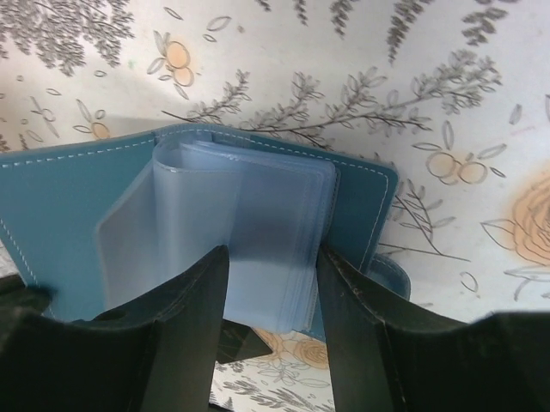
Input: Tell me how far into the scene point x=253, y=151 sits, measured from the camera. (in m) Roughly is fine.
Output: 0.13 m.
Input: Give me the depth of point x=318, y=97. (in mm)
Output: 119 mm.
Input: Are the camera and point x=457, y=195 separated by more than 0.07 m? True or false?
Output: True.
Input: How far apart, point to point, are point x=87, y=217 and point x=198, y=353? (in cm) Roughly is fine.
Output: 7 cm.
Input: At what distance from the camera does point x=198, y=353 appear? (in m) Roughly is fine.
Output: 0.10 m.
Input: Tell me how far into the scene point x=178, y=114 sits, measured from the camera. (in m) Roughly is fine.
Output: 0.14 m.
